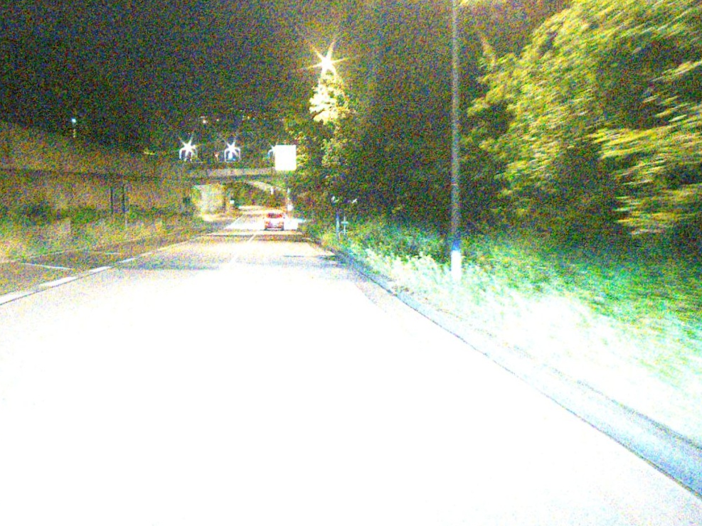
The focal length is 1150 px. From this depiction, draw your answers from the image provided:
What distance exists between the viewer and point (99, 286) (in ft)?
79.0

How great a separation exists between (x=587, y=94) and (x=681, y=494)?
10352mm

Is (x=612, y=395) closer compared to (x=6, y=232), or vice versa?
(x=612, y=395)

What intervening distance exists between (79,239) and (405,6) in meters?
23.3

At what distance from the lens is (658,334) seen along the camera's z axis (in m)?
10.5

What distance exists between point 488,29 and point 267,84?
41.8 m

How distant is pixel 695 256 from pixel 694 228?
1.33m

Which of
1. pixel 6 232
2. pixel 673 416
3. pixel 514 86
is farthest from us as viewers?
pixel 6 232

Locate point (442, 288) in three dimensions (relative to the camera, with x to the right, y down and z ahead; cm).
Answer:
(147, 38, 1856)

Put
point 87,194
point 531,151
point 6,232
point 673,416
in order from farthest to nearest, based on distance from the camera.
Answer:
point 87,194 → point 6,232 → point 531,151 → point 673,416

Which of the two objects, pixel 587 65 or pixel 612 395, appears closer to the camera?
pixel 612 395

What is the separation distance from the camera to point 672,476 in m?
6.98

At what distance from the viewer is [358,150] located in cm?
4386

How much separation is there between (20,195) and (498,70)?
33901 mm

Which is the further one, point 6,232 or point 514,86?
point 6,232

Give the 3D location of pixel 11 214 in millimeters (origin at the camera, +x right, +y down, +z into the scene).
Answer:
(-13419, -1826, 44706)

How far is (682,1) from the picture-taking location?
1081cm

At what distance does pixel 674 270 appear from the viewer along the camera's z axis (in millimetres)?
13750

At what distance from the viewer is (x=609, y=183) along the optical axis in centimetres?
1851

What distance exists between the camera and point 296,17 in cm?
6758

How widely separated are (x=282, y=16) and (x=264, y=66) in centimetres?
351

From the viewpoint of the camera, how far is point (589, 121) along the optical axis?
15.6m

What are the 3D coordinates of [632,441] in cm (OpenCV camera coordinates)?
(193, 117, 803)
